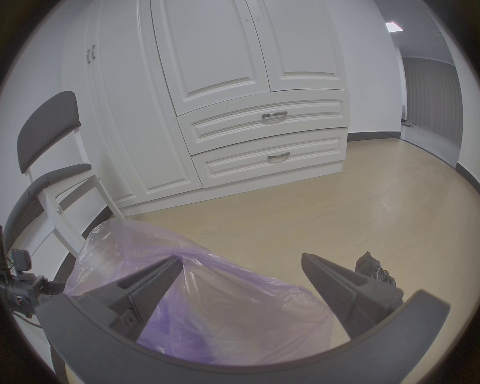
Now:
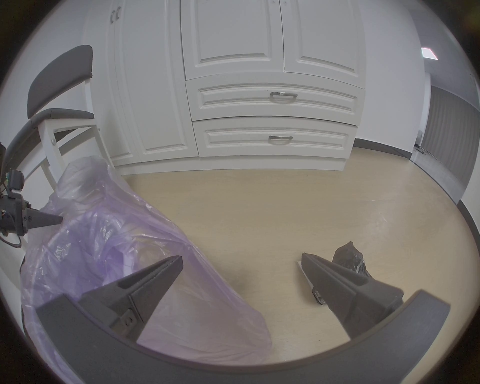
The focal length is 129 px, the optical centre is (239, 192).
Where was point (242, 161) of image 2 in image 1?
[246, 184]
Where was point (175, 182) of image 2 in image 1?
[185, 217]
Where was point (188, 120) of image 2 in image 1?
[186, 155]
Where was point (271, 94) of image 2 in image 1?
[263, 116]
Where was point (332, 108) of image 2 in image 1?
[322, 117]
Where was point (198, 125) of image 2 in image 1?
[197, 159]
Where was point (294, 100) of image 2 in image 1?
[285, 117]
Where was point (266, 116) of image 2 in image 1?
[261, 138]
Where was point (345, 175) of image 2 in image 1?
[345, 175]
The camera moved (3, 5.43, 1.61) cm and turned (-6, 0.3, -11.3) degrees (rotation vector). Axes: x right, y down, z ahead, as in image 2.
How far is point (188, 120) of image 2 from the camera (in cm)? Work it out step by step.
Match in image 1: (186, 155)
Lens distortion: too large to triangulate
Depth ≈ 51.9 cm
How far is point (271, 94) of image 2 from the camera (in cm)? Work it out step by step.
Match in image 1: (263, 116)
Lens distortion: too large to triangulate
Depth ≈ 42.4 cm
